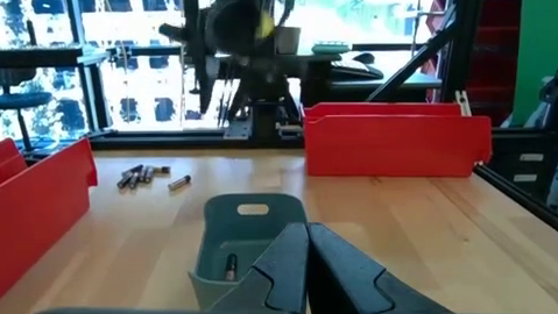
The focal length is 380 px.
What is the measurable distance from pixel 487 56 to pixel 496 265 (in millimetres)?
2091

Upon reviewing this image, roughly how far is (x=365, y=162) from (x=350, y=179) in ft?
0.12

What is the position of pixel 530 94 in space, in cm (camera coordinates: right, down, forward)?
(125.9, -31.1, 195.7)

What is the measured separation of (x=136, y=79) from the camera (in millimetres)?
3158

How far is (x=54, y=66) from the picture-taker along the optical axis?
1939 mm

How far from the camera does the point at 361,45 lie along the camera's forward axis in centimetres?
330.6

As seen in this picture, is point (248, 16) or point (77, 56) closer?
point (248, 16)

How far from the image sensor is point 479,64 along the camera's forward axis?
7.187 ft

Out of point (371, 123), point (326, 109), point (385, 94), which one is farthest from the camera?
point (385, 94)

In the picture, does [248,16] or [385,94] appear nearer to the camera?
[248,16]

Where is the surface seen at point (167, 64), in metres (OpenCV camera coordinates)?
(-0.935, -0.769, 3.132)

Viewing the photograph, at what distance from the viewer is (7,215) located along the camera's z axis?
1.112 ft

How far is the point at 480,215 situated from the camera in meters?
0.52

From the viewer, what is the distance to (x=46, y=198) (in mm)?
404

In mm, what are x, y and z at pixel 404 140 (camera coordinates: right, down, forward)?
(196, -26, 603)

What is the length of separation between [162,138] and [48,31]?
2.89 m

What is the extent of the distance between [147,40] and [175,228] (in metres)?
2.95

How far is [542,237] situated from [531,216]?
2.30 inches

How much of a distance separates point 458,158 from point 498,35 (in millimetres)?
1867

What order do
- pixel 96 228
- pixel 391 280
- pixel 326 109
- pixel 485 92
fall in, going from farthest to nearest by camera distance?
pixel 485 92 → pixel 326 109 → pixel 96 228 → pixel 391 280

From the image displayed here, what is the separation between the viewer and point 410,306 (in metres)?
0.06

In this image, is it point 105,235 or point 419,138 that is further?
point 419,138

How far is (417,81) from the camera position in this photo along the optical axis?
96.5 cm
